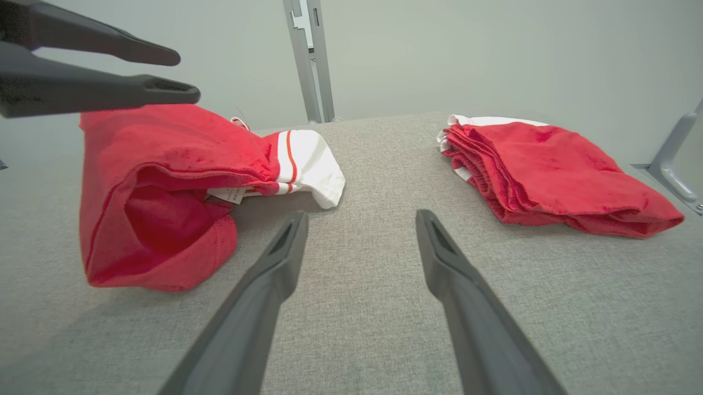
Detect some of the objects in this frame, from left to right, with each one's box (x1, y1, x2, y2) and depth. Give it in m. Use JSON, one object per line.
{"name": "red folded cloth", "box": [80, 105, 283, 291], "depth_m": 0.181}
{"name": "red and white garment", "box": [208, 117, 345, 209], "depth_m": 0.256}
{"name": "red and white garment", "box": [437, 115, 548, 182], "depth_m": 0.329}
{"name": "red folded cloth", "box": [443, 122, 684, 238], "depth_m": 0.228}

